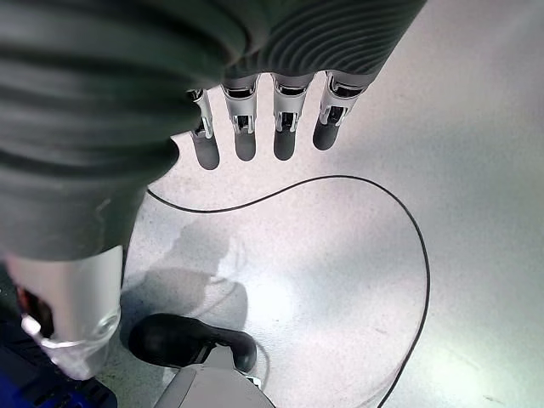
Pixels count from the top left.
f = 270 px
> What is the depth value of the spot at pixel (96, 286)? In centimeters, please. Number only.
6.1
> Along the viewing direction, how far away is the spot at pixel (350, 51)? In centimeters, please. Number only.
7.3
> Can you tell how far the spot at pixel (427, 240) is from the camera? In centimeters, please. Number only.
52.3
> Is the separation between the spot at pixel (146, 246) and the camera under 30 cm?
no
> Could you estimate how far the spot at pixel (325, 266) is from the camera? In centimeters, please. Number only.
49.2
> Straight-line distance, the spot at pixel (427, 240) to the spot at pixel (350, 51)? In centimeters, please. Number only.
55.1
